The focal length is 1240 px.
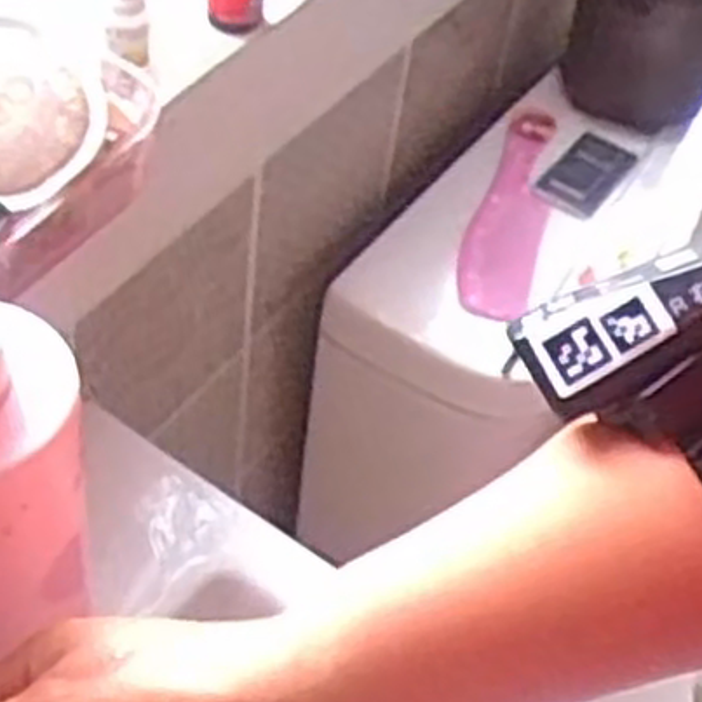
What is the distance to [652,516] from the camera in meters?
0.361

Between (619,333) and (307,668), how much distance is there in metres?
0.130

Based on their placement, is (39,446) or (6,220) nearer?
(39,446)

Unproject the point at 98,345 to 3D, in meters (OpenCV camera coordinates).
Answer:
(-0.131, -0.003, 0.637)

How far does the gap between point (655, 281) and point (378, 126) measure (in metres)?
0.459

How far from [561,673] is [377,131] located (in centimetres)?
49.6

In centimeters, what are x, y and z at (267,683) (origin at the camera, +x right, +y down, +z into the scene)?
(-2.3, 9.3, 34.1)

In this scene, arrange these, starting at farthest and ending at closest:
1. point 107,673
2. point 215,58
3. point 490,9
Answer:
point 490,9
point 215,58
point 107,673

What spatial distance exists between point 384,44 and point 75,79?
0.282 metres

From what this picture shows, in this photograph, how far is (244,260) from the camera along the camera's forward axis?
2.392 feet

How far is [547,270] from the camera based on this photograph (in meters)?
0.788

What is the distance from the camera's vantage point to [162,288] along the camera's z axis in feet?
2.205

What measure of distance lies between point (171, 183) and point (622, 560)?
1.120ft

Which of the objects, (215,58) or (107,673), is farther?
(215,58)

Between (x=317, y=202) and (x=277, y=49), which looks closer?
(x=277, y=49)

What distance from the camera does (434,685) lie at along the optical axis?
0.352 m

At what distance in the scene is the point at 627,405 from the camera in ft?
1.199

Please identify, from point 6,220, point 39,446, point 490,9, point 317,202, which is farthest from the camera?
point 490,9

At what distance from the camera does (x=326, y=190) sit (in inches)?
30.36

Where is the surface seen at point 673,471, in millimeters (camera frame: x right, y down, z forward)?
(93, 35, 363)

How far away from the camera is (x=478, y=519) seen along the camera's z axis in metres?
0.372

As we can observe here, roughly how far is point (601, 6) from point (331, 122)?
265 millimetres

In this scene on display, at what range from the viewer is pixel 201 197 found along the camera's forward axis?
0.651 m
